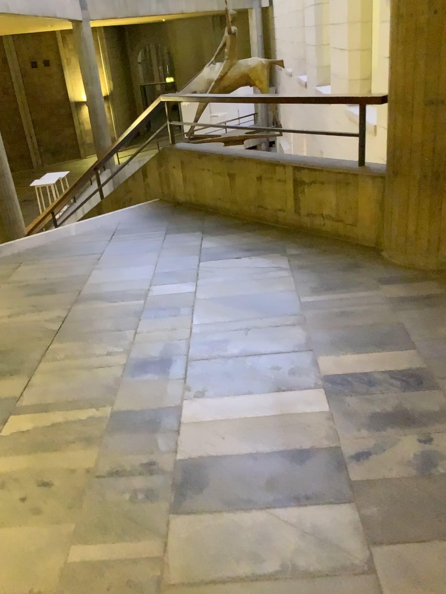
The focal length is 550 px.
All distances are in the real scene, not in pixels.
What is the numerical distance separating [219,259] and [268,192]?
0.81 meters

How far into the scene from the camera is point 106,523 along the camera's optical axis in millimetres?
1769

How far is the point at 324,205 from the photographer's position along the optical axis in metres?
3.81

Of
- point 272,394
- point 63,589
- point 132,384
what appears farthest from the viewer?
point 132,384

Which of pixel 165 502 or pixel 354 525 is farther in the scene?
pixel 165 502

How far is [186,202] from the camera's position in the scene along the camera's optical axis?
4.93 meters

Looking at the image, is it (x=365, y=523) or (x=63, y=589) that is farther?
(x=365, y=523)

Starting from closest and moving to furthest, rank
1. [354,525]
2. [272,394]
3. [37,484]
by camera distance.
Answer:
[354,525], [37,484], [272,394]

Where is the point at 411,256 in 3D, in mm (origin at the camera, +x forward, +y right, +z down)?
(3260, 1120, -241)

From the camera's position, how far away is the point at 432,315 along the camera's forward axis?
2.75m

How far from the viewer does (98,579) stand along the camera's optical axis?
1.59 metres

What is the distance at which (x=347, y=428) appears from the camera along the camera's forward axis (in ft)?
6.77

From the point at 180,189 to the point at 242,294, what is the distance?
207 cm

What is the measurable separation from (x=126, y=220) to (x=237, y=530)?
3514mm

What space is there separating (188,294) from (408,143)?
4.95 ft

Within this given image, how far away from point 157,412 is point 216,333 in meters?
0.67

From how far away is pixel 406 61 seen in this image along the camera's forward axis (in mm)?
2850

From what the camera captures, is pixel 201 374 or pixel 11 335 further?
pixel 11 335

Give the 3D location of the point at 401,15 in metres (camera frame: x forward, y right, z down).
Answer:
(2.79, 0.91, -1.44)

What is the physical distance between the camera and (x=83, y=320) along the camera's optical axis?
3106 mm

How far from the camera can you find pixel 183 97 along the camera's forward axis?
4805 mm

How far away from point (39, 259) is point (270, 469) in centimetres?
286

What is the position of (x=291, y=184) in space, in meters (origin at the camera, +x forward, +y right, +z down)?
(4.00, 0.50, -0.83)
